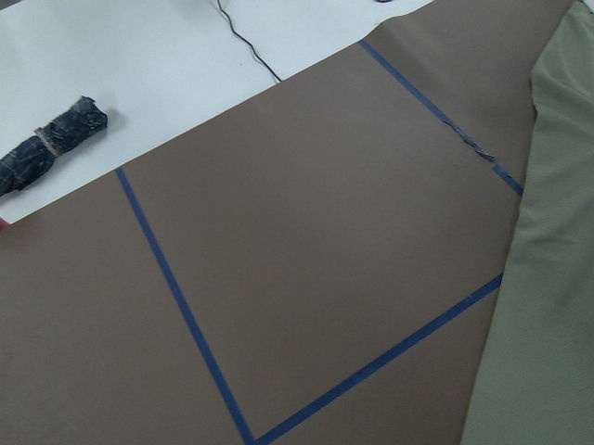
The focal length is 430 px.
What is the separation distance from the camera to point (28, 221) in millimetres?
565

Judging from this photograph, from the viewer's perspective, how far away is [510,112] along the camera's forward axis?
56.3 cm

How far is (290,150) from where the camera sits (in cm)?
57.2

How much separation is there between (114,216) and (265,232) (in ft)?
0.656

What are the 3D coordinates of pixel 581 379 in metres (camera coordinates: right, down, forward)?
(0.271, 0.148, 0.410)

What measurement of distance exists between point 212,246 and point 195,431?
0.202 meters

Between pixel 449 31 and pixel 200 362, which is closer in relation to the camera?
pixel 200 362

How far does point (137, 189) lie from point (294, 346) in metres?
0.294

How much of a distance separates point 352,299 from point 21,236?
1.402 feet

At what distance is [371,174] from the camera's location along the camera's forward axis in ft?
1.779

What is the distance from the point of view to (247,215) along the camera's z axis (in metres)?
0.534

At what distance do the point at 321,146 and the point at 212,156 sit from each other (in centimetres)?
14.8

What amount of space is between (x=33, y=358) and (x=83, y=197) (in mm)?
207

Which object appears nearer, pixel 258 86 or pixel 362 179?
pixel 362 179

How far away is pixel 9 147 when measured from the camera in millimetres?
757

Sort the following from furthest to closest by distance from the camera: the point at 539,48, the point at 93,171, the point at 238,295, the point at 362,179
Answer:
the point at 93,171 > the point at 539,48 > the point at 362,179 > the point at 238,295

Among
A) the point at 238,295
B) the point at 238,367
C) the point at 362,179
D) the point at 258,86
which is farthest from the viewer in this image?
the point at 258,86

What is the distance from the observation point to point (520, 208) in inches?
19.60

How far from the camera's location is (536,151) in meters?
0.532

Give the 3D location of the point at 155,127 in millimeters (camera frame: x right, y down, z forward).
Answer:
(-246, -169, 749)

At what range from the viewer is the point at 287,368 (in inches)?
17.54

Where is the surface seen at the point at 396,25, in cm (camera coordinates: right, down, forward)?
(15.1, -30.4, 65.6)
